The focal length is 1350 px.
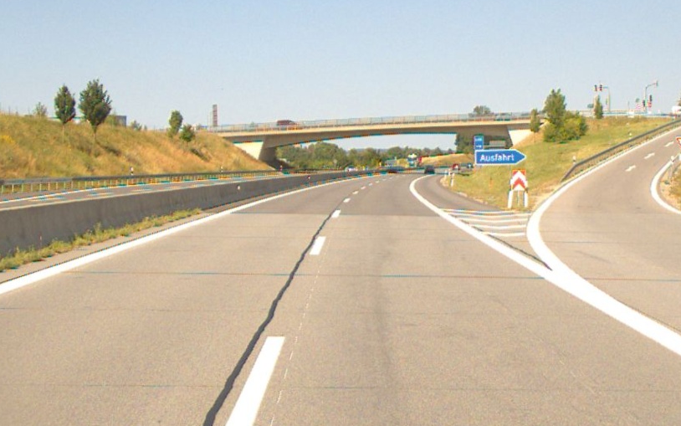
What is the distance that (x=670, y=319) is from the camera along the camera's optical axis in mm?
13955

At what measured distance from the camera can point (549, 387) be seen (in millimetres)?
9539

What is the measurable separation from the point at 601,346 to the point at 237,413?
447cm

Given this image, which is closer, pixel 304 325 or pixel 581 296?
pixel 304 325

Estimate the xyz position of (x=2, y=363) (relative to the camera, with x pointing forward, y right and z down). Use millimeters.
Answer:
(10509, -2580, 1094)

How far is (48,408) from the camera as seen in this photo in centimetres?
857

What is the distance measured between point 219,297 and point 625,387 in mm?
7260

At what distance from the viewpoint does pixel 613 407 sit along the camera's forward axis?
8744 mm

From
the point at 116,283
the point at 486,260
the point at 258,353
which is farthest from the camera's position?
the point at 486,260

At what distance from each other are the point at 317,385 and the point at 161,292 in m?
7.11

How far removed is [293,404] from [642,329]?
5.34 m

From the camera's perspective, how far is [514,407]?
28.7 feet

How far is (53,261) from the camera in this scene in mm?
21360

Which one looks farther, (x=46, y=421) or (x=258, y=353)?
(x=258, y=353)

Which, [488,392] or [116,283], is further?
[116,283]

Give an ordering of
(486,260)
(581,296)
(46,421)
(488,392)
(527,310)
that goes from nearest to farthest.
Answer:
(46,421), (488,392), (527,310), (581,296), (486,260)

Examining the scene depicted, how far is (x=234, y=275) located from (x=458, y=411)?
10.3 metres

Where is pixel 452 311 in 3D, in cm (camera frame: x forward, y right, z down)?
(1446, 119, 100)

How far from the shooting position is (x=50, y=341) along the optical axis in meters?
11.8

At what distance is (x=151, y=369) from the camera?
10.2 meters

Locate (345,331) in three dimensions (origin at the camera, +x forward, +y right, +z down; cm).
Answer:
(1271, 5, 105)

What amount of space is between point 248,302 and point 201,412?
6.74 meters

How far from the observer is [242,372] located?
10.1 metres
